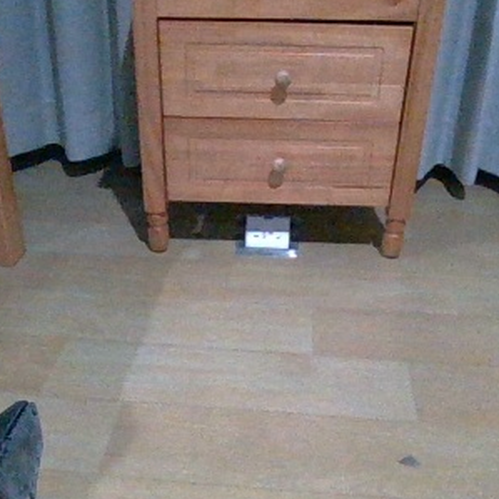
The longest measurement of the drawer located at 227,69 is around 37 cm.
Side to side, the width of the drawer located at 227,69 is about 14 cm.
